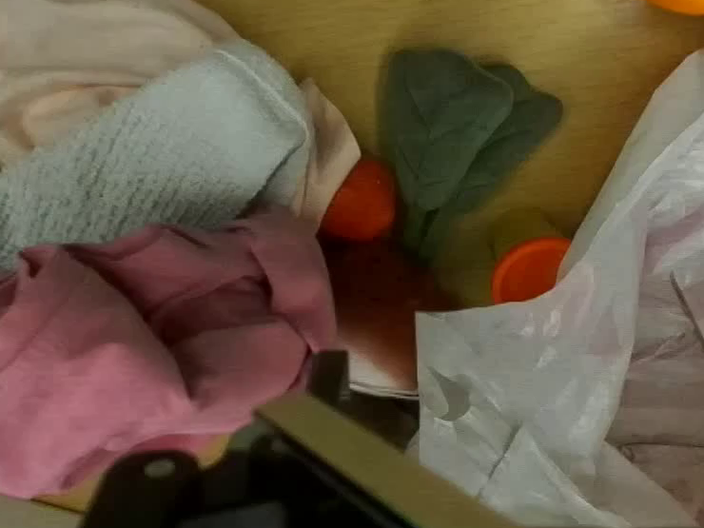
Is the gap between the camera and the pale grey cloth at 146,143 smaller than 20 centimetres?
No
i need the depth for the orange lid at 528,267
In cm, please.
33.6 centimetres
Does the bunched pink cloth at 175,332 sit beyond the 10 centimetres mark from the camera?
Yes
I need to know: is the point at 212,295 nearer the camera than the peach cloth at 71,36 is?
Yes
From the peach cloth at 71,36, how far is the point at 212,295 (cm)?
13.6 centimetres
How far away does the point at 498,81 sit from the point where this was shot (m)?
0.307 metres
